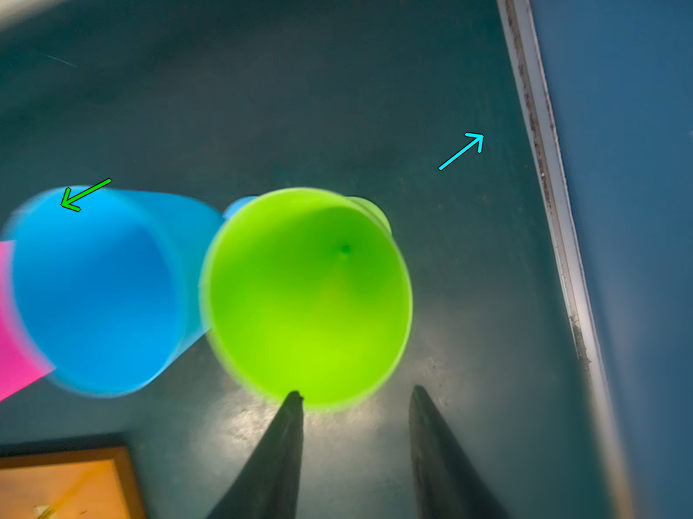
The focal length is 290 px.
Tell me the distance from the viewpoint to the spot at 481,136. The camera is 24.1cm from the spot at 481,136.
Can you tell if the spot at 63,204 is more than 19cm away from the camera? No
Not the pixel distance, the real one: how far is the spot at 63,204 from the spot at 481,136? About 27.6cm.
